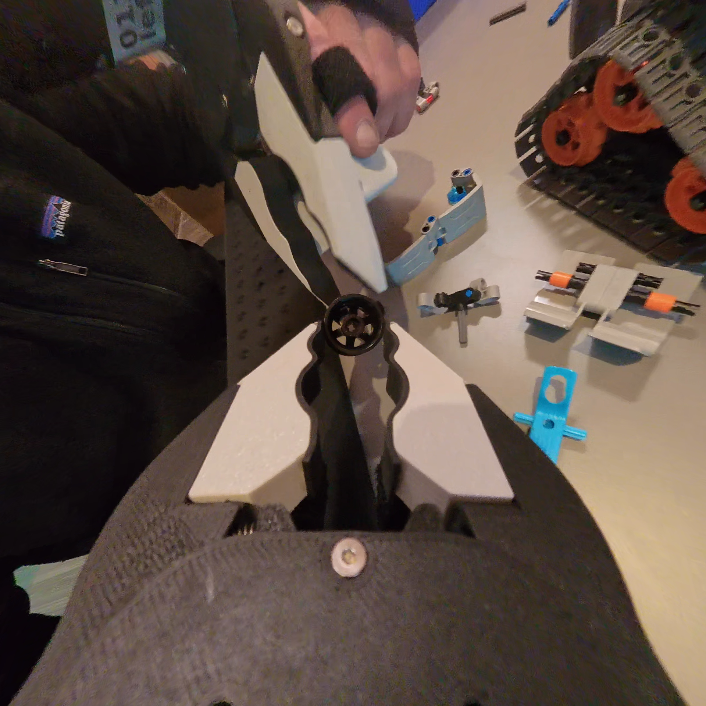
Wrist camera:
The spot at x=483, y=245 is how far from the camera?
[A] 7.1 cm
[B] 11.8 cm
[C] 4.2 cm
[D] 19.9 cm
D
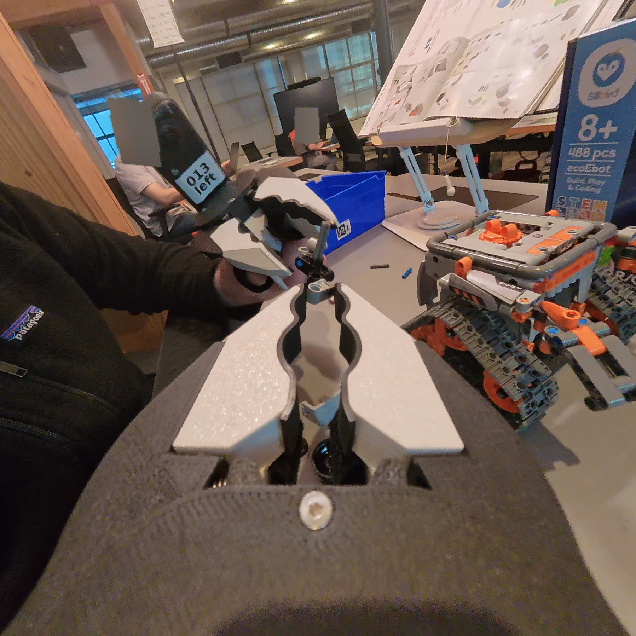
The spot at x=569, y=463 is how far from the camera?
[A] 10.1 cm
[B] 18.7 cm
B
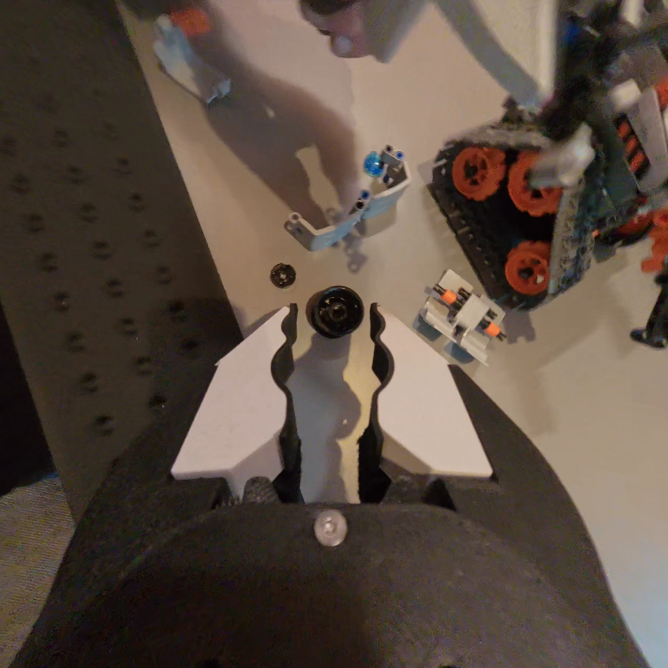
The spot at x=571, y=7 is how far from the camera?
[A] 3.3 cm
[B] 13.3 cm
[C] 6.7 cm
C
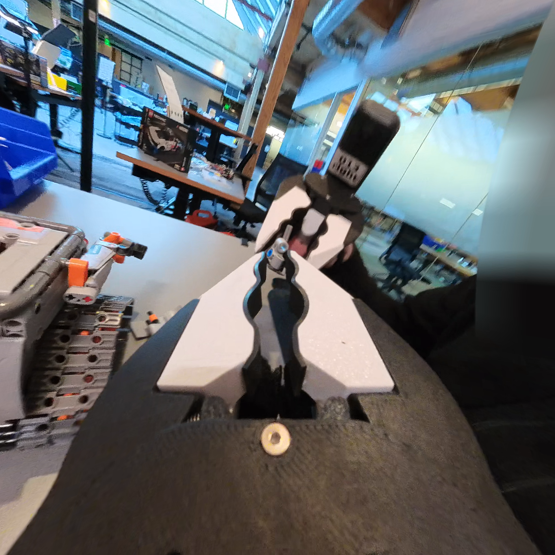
The spot at x=368, y=374 is how far from the camera?
[A] 3.4 cm
[B] 13.0 cm
[C] 25.6 cm
[D] 6.6 cm
D
